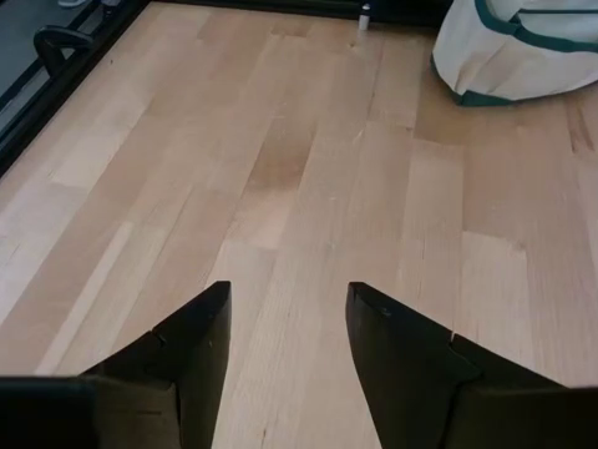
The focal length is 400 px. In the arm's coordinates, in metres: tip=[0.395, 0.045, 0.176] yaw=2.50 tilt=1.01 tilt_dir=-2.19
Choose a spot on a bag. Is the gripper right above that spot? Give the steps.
Bag: pixel (522, 50)
Going straight down, the gripper lands at: (279, 436)
Error right in the picture ≈ 0.229 m
Error up in the picture ≈ 0.291 m
Picture right, in the arm's axes = (cos(yaw), sin(yaw)) = (cos(2.50), sin(2.50)) = (-0.801, 0.598)
Picture up, in the arm's axes = (-sin(yaw), cos(yaw)) = (-0.598, -0.801)
Move = error right · picture right + error up · picture up = 0.229 · (-0.801, 0.598) + 0.291 · (-0.598, -0.801) = (-0.357, -0.096) m
Goal = tip + move = (0.395, 0.045) + (-0.357, -0.096) = (0.038, -0.051) m
Length of the move = √((-0.357)² + (-0.096)²) = 0.370 m
Lined up (within 0.02 m)? 0.370 ≥ 0.02, so no
